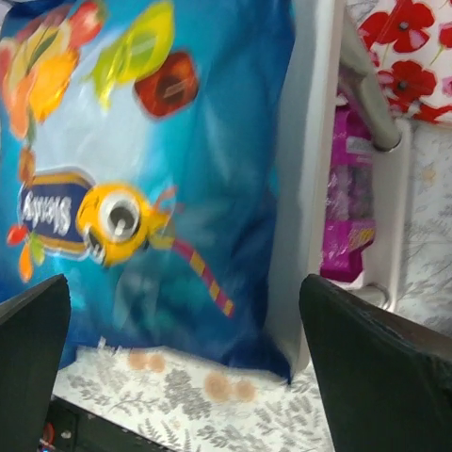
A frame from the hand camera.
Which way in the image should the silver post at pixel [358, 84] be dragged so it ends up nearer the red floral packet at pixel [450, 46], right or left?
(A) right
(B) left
A
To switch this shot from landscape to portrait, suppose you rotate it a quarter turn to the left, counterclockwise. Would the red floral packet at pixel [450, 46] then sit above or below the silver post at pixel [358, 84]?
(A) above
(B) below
A
